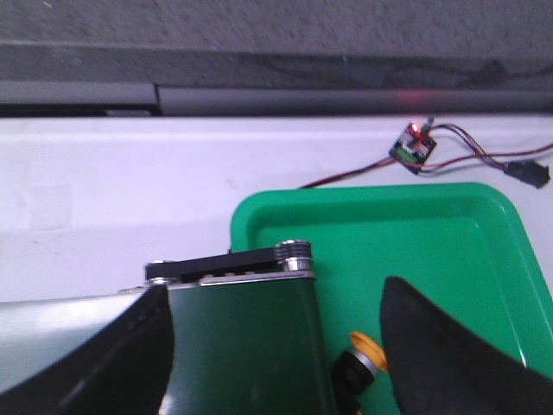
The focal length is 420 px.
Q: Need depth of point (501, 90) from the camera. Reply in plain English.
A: In camera coordinates, point (501, 90) has a depth of 17.1 inches.
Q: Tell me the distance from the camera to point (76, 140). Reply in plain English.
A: The distance between the camera and point (76, 140) comes out to 14.9 inches.
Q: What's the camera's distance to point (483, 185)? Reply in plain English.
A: The range from the camera to point (483, 185) is 15.3 inches.
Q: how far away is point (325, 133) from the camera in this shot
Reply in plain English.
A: Point (325, 133) is at a depth of 16.7 inches.
